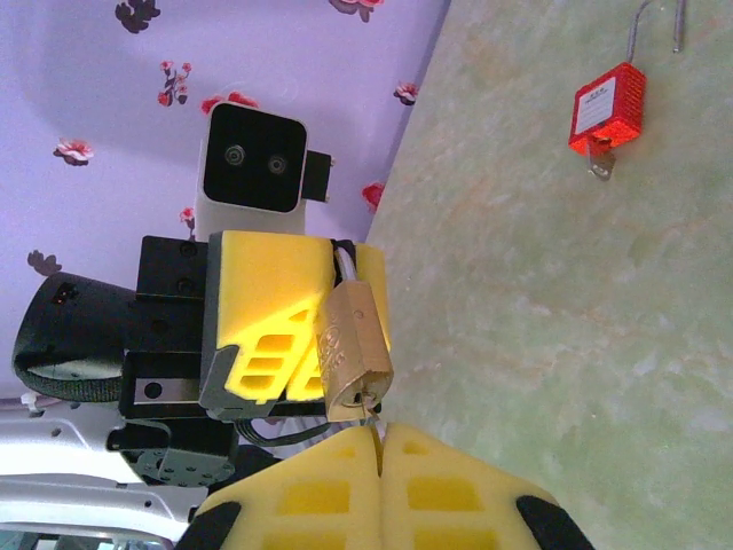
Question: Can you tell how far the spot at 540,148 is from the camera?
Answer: 35.6 centimeters.

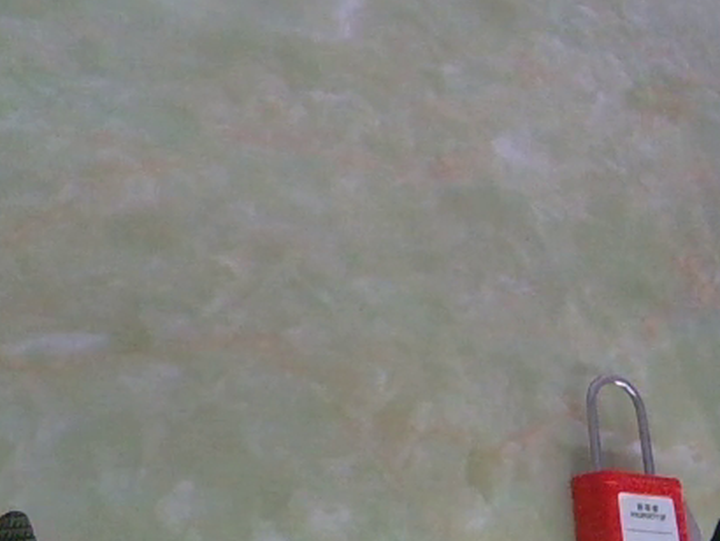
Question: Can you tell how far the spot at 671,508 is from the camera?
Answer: 25.8 centimeters.

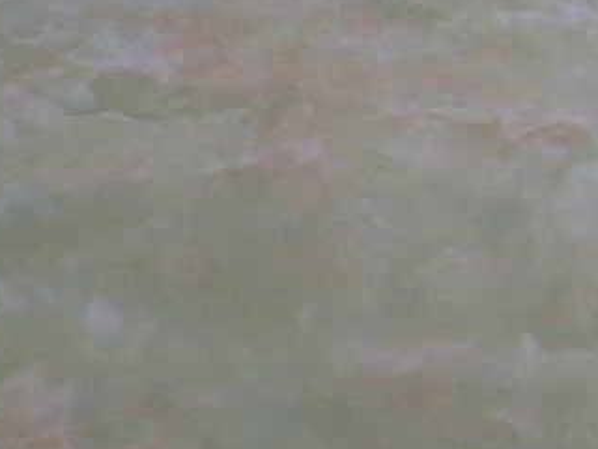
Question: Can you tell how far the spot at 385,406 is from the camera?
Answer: 18.2 centimeters.

